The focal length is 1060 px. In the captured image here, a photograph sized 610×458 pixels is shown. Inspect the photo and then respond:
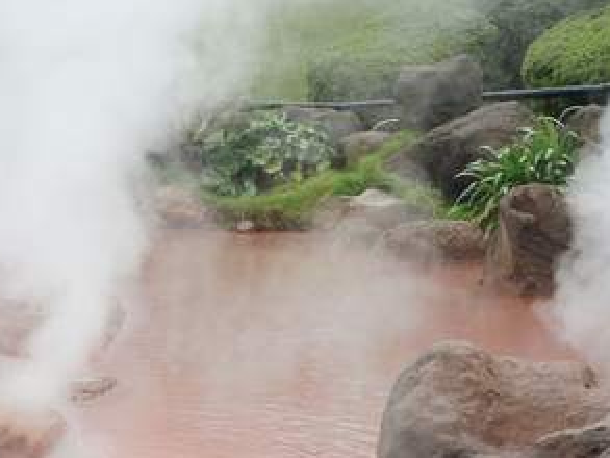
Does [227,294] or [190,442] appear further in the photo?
[227,294]

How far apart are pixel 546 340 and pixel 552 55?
24.8ft

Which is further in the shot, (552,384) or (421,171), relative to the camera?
(421,171)

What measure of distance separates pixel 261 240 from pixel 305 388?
18.9ft

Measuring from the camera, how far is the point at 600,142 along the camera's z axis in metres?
9.93

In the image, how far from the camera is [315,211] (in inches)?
513

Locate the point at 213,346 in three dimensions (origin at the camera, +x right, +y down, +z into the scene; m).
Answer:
(-0.71, 0.91, 8.16)

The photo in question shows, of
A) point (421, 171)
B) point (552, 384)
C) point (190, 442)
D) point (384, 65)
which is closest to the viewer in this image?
point (552, 384)

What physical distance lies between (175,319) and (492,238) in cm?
311

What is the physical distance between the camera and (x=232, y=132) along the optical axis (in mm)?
15111

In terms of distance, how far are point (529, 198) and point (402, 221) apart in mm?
2756

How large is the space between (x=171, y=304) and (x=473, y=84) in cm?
610

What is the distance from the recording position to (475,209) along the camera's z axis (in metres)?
11.9

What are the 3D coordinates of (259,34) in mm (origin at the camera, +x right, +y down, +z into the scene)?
(-748, -3167, 17587)

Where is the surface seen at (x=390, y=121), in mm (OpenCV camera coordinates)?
(1170, -1459, 14659)

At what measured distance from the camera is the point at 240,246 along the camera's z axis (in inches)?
491

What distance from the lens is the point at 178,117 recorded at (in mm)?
14610

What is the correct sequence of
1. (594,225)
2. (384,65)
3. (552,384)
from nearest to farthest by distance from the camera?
(552,384) → (594,225) → (384,65)

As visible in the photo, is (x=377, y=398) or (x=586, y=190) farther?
(x=586, y=190)

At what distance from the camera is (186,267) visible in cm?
1133

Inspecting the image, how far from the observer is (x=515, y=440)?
387 centimetres

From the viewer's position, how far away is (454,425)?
3.82 metres

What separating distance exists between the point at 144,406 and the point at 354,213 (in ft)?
18.9
